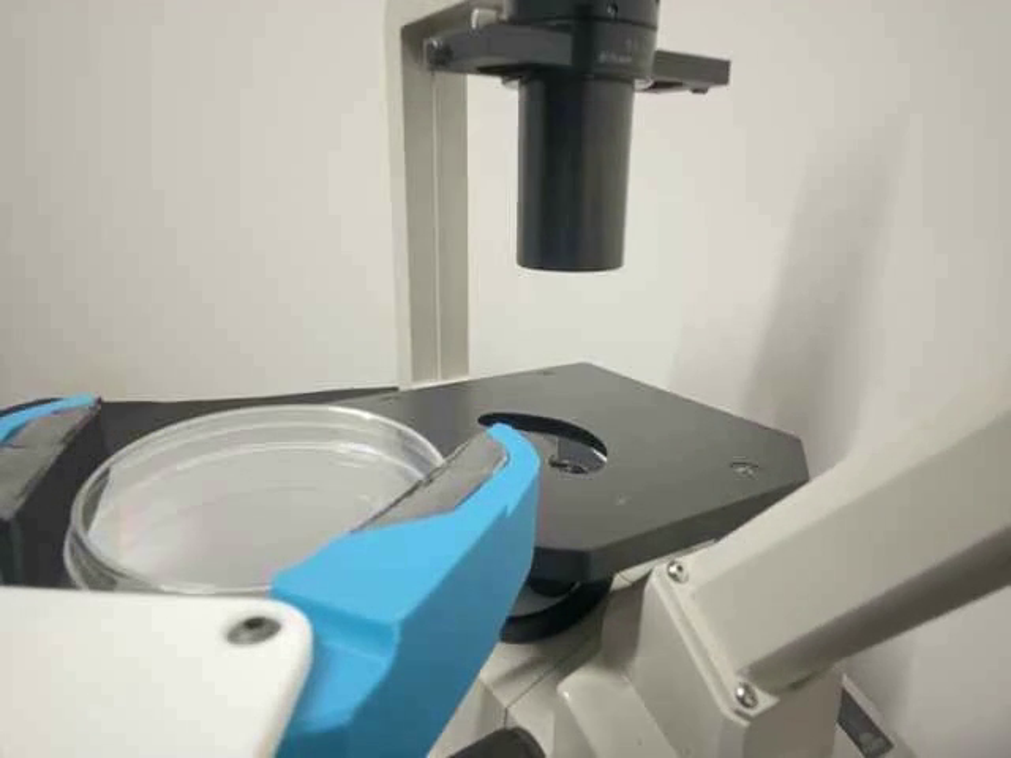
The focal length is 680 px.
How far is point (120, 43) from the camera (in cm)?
90.1
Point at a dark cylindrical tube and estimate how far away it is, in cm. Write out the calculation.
Pixel: (574, 117)
Opposite edges: (565, 270), (578, 75)
Size in the image = sqrt((578 - 565)**2 + (270 - 75)**2) = 195 px
Physical size ~ 7.4 cm
Distance from the camera = focal length * physical size / size in the image = 680 * 7.4 / 195 = 25.8 cm
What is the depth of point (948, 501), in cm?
16.3
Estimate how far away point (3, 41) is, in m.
0.895
